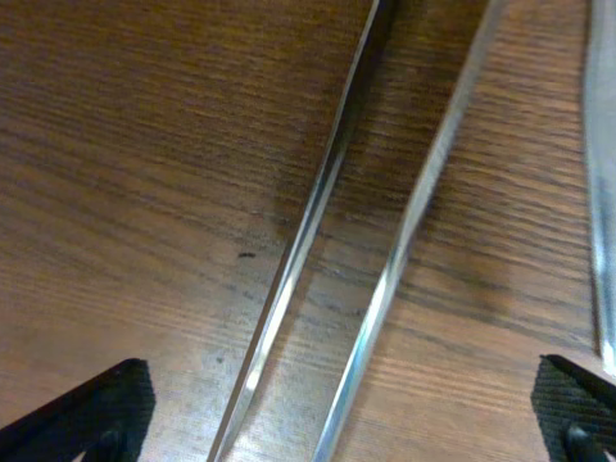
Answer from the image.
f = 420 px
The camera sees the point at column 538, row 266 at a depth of 10 cm.
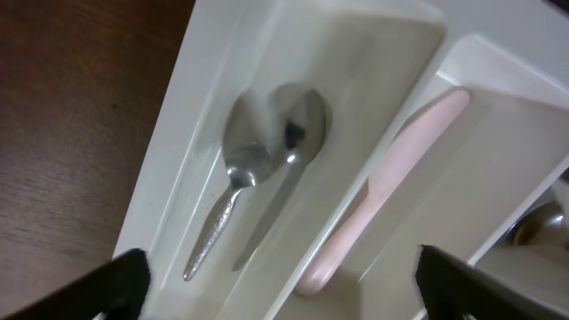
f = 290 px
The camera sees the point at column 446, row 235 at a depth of 17 cm.
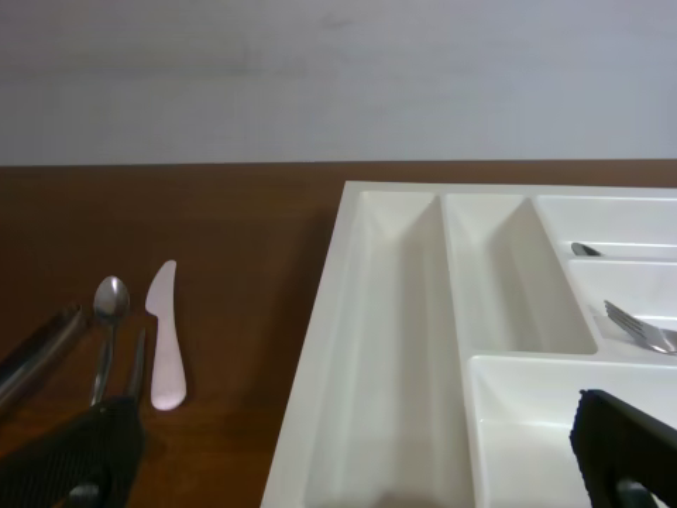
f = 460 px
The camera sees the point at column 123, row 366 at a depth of 33 cm.
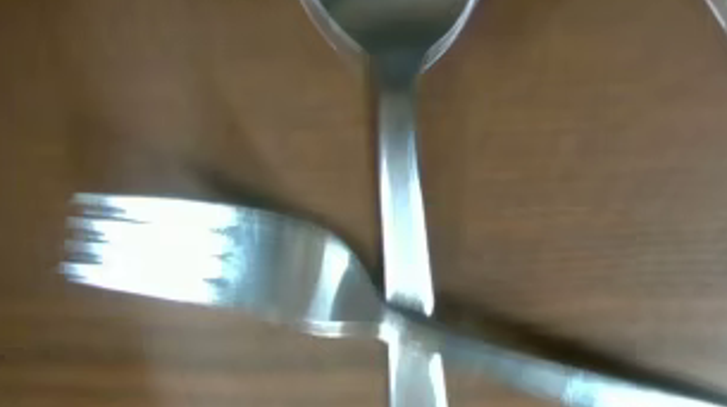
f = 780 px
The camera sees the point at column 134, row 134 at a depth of 19 cm.
